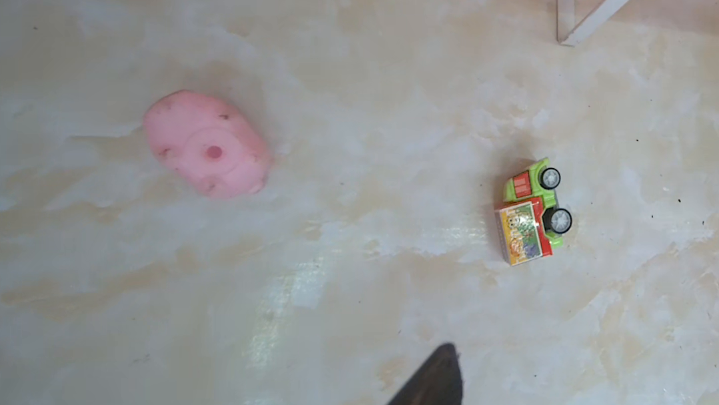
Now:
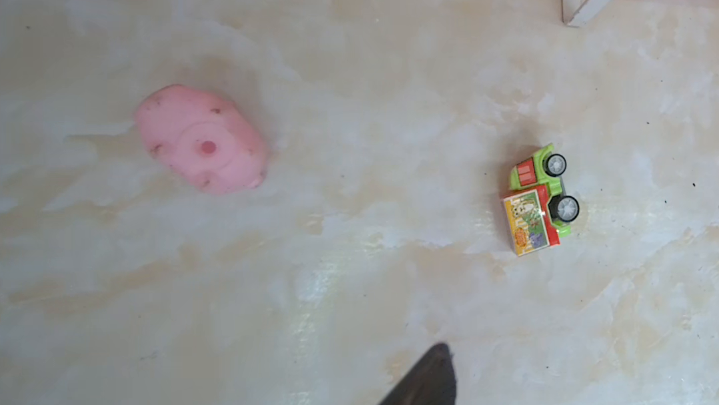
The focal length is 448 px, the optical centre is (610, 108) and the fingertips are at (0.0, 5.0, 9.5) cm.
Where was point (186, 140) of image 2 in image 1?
[194, 144]
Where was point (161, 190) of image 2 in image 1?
[162, 193]
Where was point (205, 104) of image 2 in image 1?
[214, 110]
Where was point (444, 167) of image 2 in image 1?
[441, 178]
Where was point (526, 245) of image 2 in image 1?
[520, 255]
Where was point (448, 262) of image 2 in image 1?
[442, 270]
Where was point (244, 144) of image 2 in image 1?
[250, 150]
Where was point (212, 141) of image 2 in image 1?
[219, 146]
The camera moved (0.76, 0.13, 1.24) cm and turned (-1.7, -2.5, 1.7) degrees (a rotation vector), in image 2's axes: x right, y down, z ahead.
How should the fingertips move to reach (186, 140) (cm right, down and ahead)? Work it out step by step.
Match in image 1: (194, 144)
Lens distortion: small
Corrected for the turn = (194, 144) rotated by (1.7, 2.5, -1.7) degrees = (231, 141)
Parallax in x = 231 - 186 = 45 px
Pixels from centre = 231 - 610 = -379 px
Depth = (focal length * move right - pixels from centre * move ahead) / parallax = (448 * 0.76 - (-379) * 1.24) / 45 = (340.48 - (-469.96)) / 45 = 810.44 / 45 = 18.0 cm
Right of the camera = (x - centre x) * depth / focal length = (186 - 610) * 18.0 / 448 = -17.0 cm
Down from the camera = (y - centre y) * depth / focal length = (140 - 108) * 18.0 / 448 = 1.3 cm
From the fingertips = (right, down, depth) - fingertips = (-17.0, 1.3, 18.0) - (0.0, 5.0, 9.5) = (-17.0, -3.7, 8.5) cm
Between the fingers? no
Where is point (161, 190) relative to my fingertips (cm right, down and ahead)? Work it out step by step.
Match in image 1: (162, 193)
Lens distortion: small
Corrected for the turn = (162, 193) rotated by (1.7, 2.5, -1.7) degrees = (204, 188)
Parallax in x = 204 - 161 = 43 px
Pixels from centre = 204 - 610 = -406 px
Depth = (focal length * move right - pixels from centre * move ahead) / parallax = (448 * 0.76 - (-406) * 1.24) / 43 = (340.48 - (-503.44)) / 43 = 843.92 / 43 = 19.6 cm
Right of the camera ~ -19.7 cm
Down from the camera ~ 3.4 cm
From the fingertips = (right, down, depth) - fingertips = (-19.7, 3.4, 19.6) - (0.0, 5.0, 9.5) = (-19.7, -1.6, 10.1) cm
Between the fingers? no
